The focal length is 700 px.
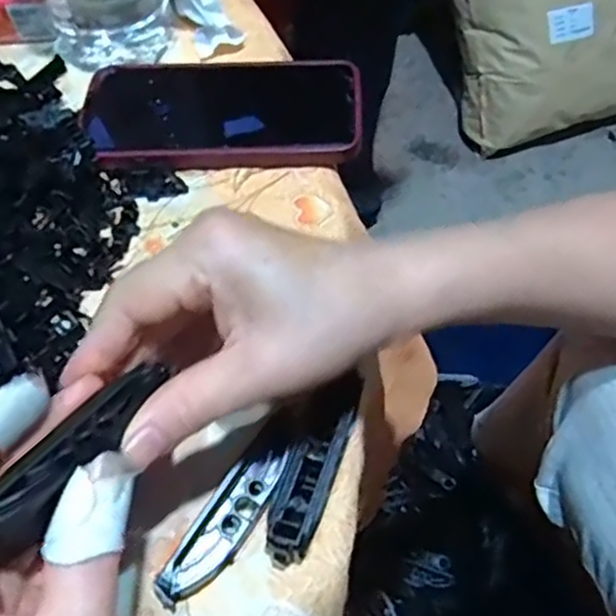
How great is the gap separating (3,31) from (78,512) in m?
0.359

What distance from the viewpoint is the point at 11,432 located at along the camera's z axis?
221mm

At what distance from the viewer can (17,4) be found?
1.444 ft

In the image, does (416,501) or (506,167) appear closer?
(416,501)

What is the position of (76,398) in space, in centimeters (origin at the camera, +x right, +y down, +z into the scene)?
(-7.5, 2.8, 24.3)

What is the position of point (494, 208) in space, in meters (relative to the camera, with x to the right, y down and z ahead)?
(0.393, -0.209, 1.427)

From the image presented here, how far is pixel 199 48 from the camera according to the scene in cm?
45.0

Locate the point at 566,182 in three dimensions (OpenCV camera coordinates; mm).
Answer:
(545, -263, 1406)

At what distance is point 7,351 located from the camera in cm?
31.5

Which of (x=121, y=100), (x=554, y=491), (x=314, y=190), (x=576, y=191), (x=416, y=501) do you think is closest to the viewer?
(x=314, y=190)

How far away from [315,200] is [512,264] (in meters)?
0.136

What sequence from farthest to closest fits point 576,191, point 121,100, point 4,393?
1. point 576,191
2. point 121,100
3. point 4,393

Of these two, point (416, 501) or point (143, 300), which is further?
point (416, 501)

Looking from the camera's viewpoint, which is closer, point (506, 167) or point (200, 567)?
point (200, 567)

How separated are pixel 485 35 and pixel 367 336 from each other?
4.004 ft

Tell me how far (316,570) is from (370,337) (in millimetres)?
102

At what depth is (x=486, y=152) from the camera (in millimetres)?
1406

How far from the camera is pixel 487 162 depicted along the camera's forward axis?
4.639ft

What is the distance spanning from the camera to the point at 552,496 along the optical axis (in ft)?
1.442

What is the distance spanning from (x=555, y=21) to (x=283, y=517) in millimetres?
1254

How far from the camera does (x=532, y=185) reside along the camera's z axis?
4.621ft

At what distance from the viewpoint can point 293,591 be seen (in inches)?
11.13
